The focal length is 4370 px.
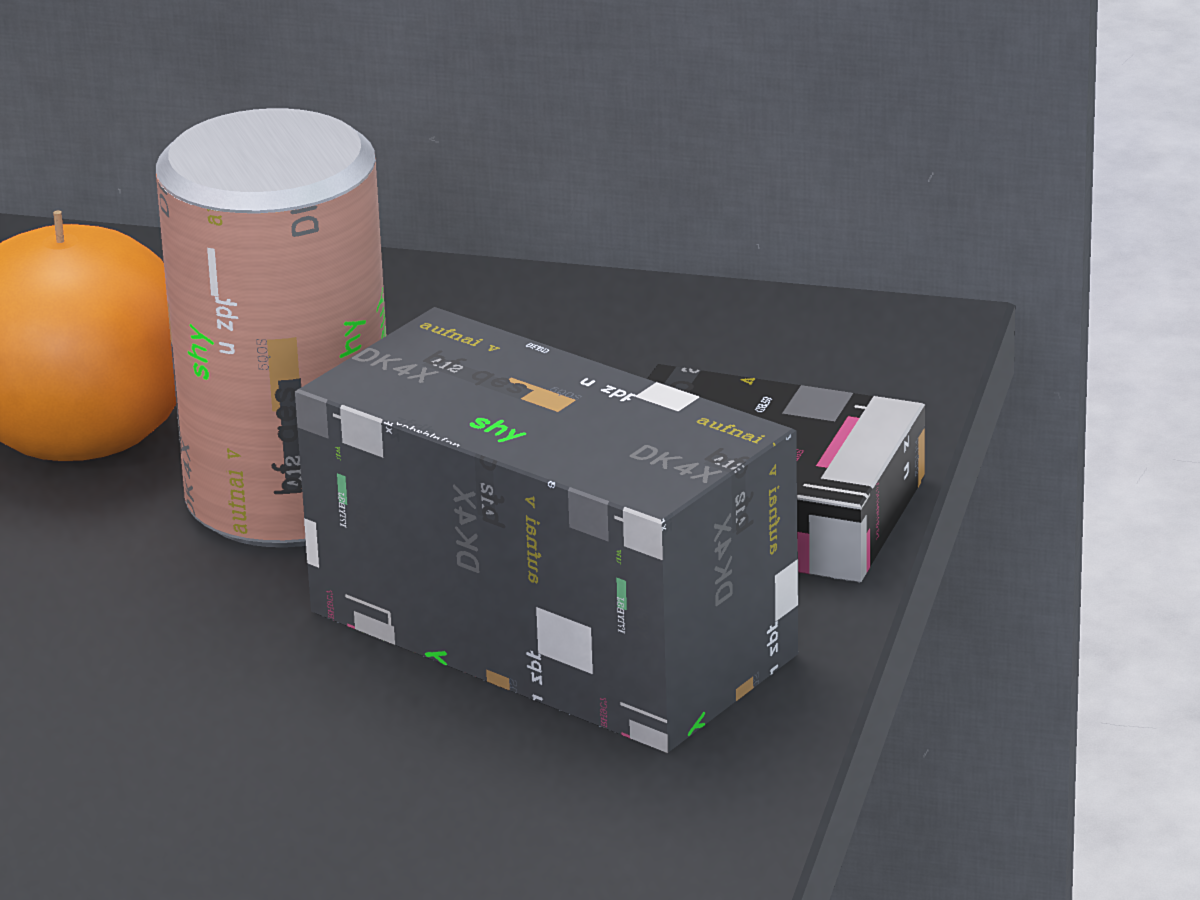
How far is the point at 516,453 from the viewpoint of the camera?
123.9 centimetres

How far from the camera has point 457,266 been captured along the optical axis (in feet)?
4.955

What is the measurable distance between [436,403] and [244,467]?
9.1 centimetres

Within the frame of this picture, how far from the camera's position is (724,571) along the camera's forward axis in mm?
1238

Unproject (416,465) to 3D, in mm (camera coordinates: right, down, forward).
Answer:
(-53, 4, 1257)

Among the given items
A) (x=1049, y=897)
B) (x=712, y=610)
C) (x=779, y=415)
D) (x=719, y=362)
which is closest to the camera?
(x=712, y=610)

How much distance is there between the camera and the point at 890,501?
1.338 metres

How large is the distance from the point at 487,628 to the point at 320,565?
0.210ft

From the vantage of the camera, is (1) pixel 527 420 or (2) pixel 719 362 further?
(2) pixel 719 362

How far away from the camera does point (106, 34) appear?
161.8cm

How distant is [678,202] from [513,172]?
62 mm

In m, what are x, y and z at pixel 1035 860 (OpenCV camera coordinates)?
(0.169, 0.159, 1.696)

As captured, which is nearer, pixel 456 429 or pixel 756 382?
pixel 456 429

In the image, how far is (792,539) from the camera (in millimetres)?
1263

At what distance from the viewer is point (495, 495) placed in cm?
124.1

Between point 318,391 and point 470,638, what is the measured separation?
0.085 meters

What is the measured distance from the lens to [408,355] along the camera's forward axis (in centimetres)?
129.2
